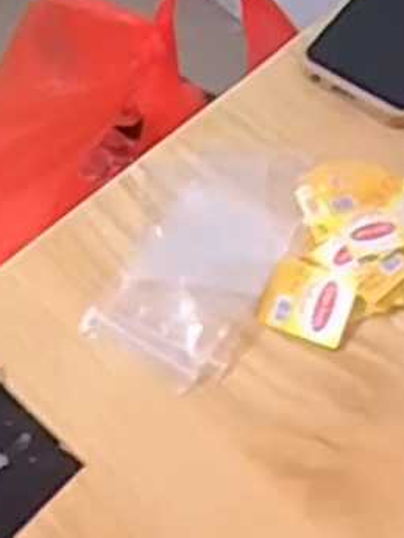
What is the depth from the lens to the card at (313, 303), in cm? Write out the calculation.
Edge pixels: (266, 287), (350, 316)
Physical span across the line of sight ≈ 4.6 cm
Span in the image = √((350 - 266)² + (316 - 287)²) = 89 px
Focal length ≈ 1060 px
Distance = focal length × physical span / span in the image = 1060 × 4.6 / 89 = 54.8 cm
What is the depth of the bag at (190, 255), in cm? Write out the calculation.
Edge pixels: (279, 154), (170, 385)
Physical span across the line of sight ≈ 13.5 cm
Span in the image = √((279 - 170)² + (385 - 154)²) = 255 px
Distance = focal length × physical span / span in the image = 1060 × 13.5 / 255 = 56.1 cm
